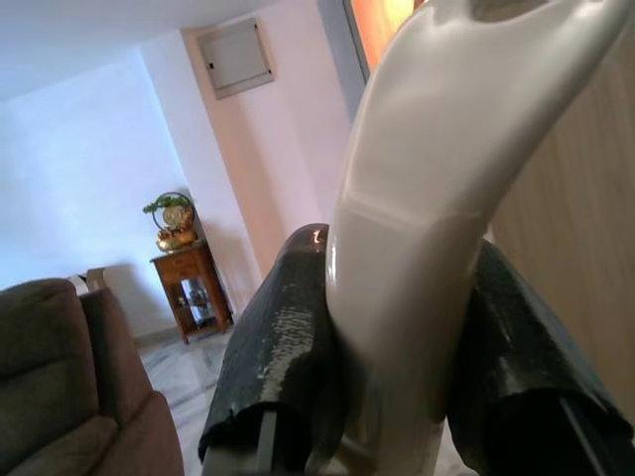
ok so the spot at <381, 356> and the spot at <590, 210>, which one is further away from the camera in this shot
spot at <590, 210>

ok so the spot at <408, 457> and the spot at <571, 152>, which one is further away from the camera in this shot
spot at <571, 152>

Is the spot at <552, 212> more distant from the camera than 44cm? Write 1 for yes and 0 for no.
1

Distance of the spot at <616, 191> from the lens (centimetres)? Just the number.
97.0

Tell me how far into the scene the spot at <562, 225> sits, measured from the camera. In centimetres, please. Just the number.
99.3

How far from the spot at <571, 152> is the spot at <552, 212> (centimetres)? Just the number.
15.0

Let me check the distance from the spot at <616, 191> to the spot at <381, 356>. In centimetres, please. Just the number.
116.0

